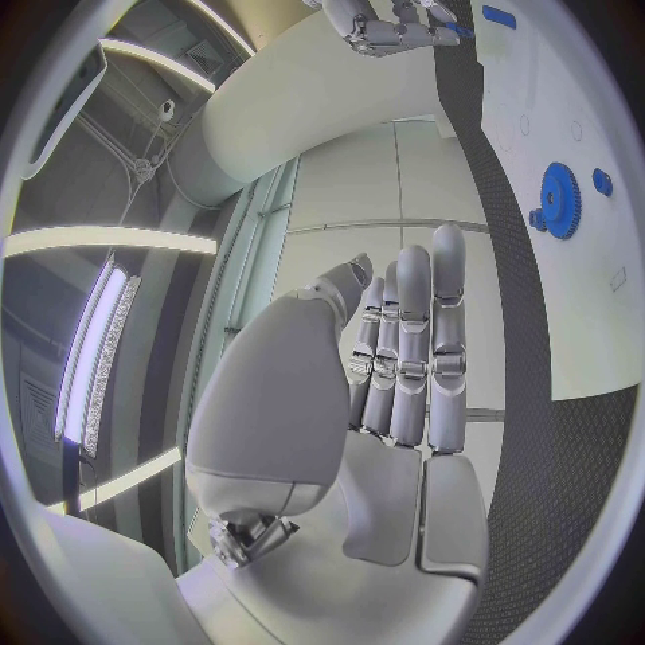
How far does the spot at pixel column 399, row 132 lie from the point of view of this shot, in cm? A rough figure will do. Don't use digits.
one hundred three centimetres
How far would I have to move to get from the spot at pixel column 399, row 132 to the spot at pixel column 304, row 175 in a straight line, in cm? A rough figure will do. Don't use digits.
eighty-six centimetres
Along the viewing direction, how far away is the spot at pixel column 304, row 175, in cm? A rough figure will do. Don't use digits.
one hundred forty-four centimetres
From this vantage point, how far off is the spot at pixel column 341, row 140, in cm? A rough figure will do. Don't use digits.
one hundred thirty-four centimetres
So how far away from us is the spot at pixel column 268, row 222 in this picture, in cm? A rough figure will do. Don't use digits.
two hundred ten centimetres
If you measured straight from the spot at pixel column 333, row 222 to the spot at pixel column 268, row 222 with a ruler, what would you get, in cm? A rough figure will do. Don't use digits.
one hundred twenty-five centimetres
